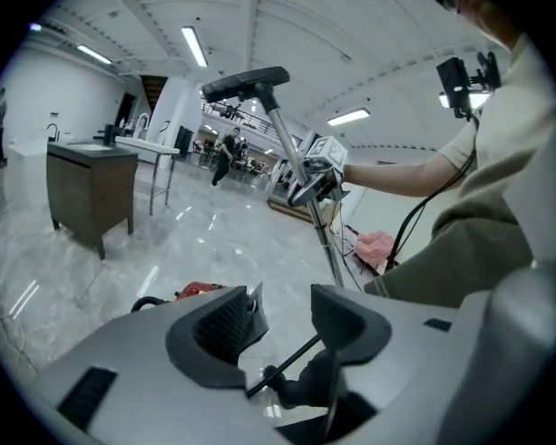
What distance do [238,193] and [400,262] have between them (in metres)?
4.22

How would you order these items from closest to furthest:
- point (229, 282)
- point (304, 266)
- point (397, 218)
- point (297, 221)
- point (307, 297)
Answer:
1. point (229, 282)
2. point (307, 297)
3. point (304, 266)
4. point (397, 218)
5. point (297, 221)

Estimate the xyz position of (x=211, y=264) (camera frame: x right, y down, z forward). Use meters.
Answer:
(-0.618, 0.390, 1.176)

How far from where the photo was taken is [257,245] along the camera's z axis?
5.990 feet

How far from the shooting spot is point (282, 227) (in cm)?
283.0

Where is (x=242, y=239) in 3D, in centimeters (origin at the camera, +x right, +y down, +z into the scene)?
(-47.6, 23.3, 180.1)

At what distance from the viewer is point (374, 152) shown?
2997 mm

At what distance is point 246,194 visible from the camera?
404.7 cm

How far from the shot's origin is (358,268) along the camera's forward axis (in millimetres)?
2478

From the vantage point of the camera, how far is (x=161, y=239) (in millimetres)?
1102

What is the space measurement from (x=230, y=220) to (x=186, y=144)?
3721mm

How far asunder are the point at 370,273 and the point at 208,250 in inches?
119.34

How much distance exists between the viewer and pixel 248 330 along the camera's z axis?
53.8 centimetres

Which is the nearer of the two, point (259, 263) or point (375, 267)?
point (259, 263)

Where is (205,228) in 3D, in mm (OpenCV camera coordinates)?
(-921, 80, 1618)

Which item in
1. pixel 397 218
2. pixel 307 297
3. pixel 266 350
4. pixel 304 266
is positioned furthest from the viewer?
pixel 397 218

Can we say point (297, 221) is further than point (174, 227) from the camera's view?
Yes

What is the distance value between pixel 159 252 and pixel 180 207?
39.76 inches

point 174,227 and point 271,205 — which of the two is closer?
point 174,227

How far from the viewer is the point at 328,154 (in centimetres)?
28.7

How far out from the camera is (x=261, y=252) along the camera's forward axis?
1.73 metres

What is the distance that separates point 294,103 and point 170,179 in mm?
3155

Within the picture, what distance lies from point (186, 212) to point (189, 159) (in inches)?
135.22
